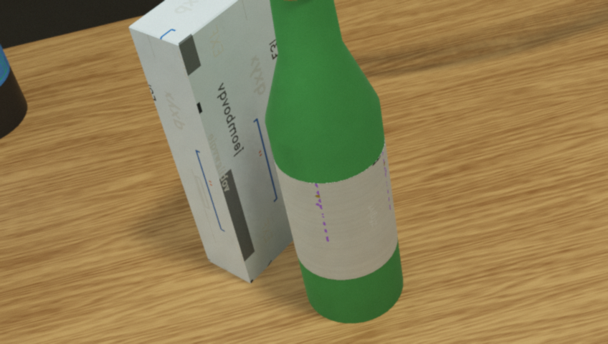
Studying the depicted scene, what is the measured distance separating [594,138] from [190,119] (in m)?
0.290

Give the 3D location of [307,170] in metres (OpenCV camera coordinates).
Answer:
(0.002, -0.001, 0.457)

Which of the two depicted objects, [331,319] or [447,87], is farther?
[447,87]

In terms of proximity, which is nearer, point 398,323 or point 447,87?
point 398,323

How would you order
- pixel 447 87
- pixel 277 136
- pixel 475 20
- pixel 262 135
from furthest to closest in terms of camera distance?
pixel 475 20
pixel 447 87
pixel 262 135
pixel 277 136

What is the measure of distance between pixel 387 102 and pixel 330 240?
220mm

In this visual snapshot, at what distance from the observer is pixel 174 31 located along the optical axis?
1.509ft

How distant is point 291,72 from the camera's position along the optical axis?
0.434 meters

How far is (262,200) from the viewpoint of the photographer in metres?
0.552

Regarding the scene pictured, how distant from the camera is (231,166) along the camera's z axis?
0.517 metres

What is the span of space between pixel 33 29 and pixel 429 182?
51.4 centimetres

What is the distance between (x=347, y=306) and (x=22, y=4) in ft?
1.837

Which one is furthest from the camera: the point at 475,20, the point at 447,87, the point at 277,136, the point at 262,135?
the point at 475,20

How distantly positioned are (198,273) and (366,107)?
0.196 m

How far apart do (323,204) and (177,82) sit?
0.325 feet

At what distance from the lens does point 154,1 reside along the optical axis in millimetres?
947

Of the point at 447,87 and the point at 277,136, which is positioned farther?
the point at 447,87

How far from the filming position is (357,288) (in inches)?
20.34

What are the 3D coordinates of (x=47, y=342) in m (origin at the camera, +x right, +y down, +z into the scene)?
(-0.159, 0.106, 0.564)

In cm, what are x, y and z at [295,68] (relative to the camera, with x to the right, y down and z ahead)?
(-0.4, -4.9, 43.2)

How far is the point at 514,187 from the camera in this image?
59.9 centimetres

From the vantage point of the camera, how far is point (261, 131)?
20.79 inches

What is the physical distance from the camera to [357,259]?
1.643 feet
